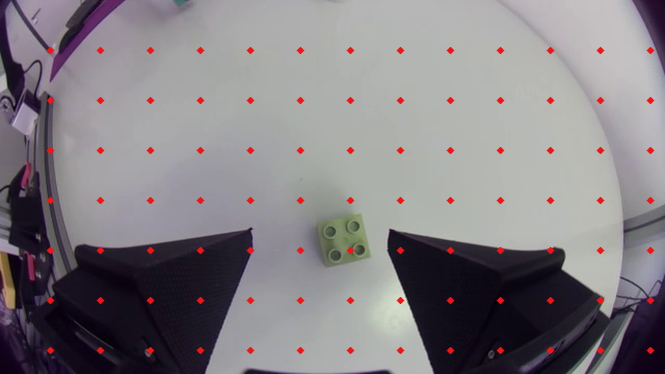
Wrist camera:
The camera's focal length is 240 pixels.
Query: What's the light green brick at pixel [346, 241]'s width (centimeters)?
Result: 3.2
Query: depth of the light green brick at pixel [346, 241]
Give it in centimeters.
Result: 15.5
